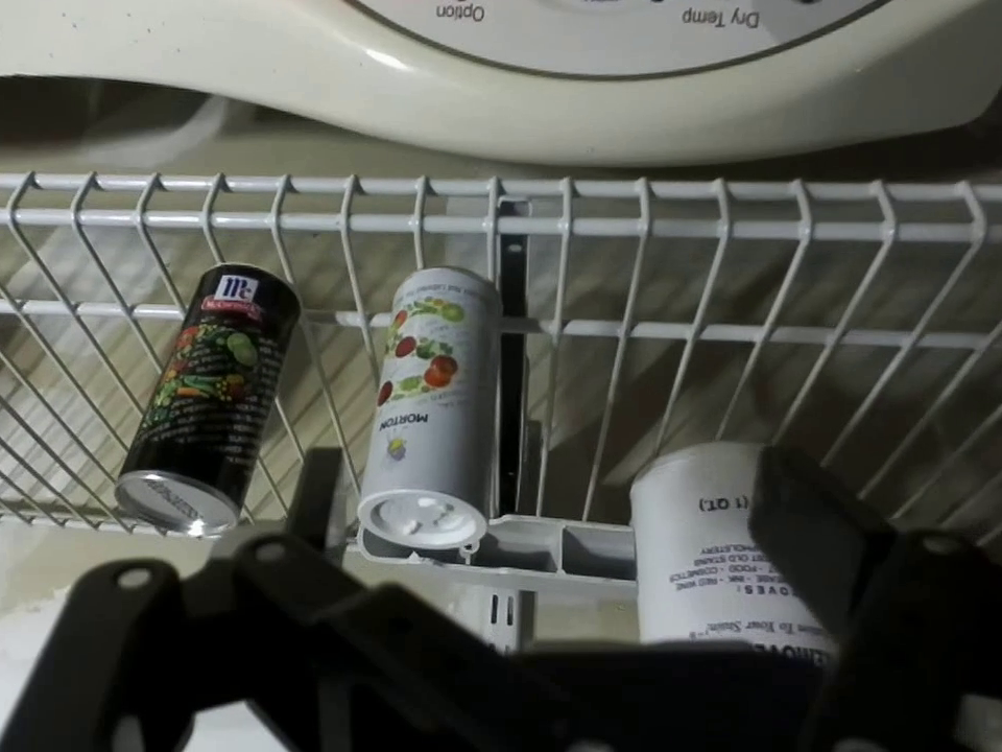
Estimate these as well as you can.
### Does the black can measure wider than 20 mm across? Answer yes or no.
yes

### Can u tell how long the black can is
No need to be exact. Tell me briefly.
Around 98 mm, longest side.

